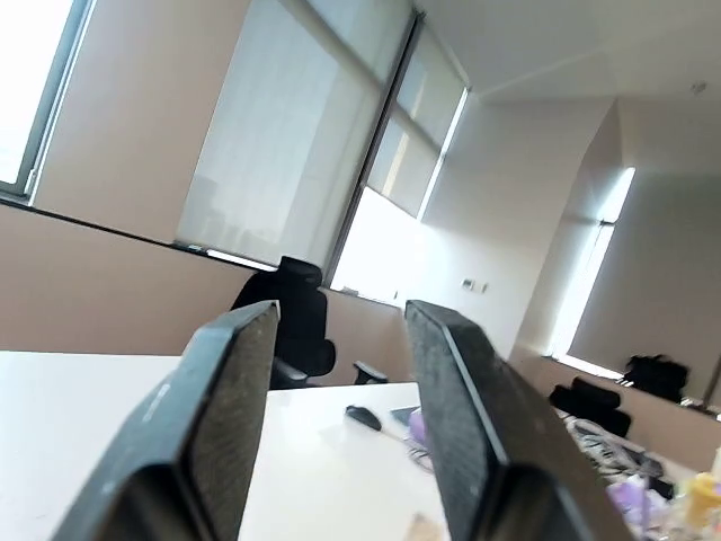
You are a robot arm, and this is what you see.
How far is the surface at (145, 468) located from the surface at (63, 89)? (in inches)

In the real scene, the surface at (145, 468) and the surface at (63, 89) are separated by 60 in, point to point.

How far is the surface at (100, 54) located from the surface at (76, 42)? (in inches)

In the real scene, the surface at (100, 54) and the surface at (76, 42) are separated by 3 in, point to point.

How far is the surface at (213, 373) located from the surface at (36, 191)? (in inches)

In the real scene, the surface at (213, 373) and the surface at (36, 191) are separated by 57 in, point to point.

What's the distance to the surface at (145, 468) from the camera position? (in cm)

The surface at (145, 468) appears at a camera distance of 5 cm.

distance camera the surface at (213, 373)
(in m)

Along the camera's viewing axis, the surface at (213, 373) is 0.07 m out.

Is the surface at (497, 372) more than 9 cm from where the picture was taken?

no

